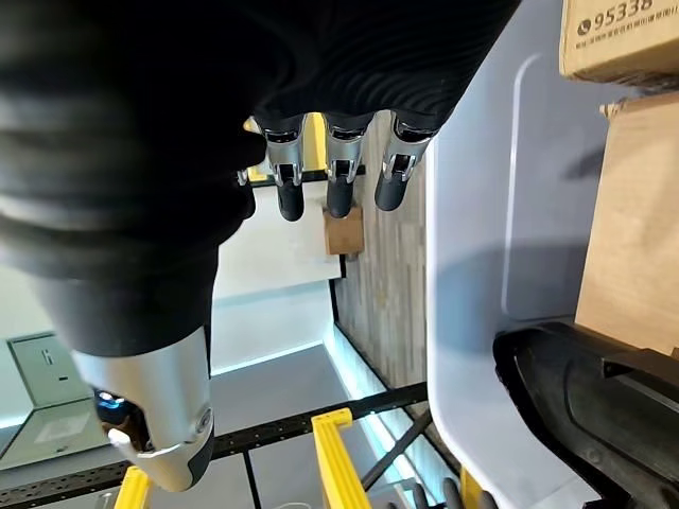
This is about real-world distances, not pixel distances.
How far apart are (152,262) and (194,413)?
0.042 metres

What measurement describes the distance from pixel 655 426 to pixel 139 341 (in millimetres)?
314

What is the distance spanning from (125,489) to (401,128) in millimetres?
706

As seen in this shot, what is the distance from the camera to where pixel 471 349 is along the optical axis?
1.126ft

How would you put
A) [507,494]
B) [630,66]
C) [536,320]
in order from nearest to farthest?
[630,66], [507,494], [536,320]

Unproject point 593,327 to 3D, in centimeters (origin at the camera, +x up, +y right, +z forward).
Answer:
(-4.7, 22.4, 27.9)

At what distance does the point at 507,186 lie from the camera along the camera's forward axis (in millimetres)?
288

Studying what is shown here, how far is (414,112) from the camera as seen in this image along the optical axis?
0.097 meters

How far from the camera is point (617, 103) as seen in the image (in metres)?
0.218

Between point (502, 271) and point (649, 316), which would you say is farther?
point (502, 271)

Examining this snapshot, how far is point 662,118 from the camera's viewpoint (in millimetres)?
197

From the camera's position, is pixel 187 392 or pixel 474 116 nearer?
pixel 187 392

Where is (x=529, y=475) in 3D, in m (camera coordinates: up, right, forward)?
(-0.179, 0.180, 0.293)

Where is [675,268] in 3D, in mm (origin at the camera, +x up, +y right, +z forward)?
(1, 225, 212)

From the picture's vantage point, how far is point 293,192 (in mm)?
176

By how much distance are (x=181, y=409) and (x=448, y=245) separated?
271 millimetres

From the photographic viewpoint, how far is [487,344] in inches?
13.55

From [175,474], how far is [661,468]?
30.7 cm

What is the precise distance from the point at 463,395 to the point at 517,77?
292 millimetres

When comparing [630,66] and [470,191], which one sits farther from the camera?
[470,191]

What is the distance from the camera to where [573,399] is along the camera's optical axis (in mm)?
282

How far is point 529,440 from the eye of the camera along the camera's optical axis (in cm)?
32.1

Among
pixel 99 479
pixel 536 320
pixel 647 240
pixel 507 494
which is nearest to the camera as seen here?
pixel 647 240
